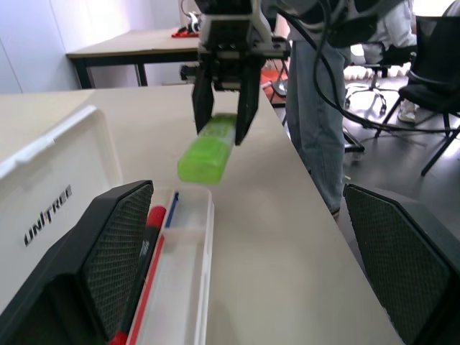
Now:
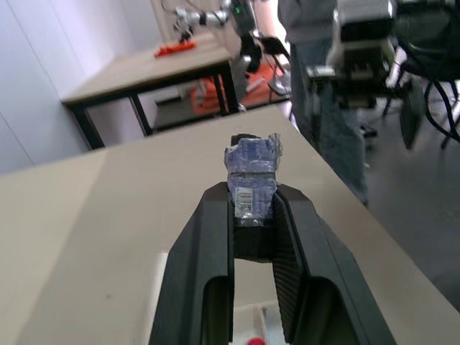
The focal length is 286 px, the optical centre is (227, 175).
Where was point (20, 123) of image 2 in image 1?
[21, 60]
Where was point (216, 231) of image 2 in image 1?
on the gripper
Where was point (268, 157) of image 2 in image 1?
moved
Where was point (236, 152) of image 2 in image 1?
moved
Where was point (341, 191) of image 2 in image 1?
[285, 143]
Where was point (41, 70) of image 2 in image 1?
[52, 18]
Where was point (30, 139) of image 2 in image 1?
[28, 78]
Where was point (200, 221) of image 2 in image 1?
on the gripper
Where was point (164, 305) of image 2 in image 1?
on the gripper
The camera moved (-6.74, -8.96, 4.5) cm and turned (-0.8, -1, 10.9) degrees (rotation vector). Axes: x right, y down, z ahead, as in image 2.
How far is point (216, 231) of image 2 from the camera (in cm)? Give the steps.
Match in image 1: it moves with the camera, so can't triangulate
Depth by eye ≈ 6.9 cm
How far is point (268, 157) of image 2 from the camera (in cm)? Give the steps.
Match in image 1: it moved, so can't triangulate
Depth by eye ≈ 9.3 cm
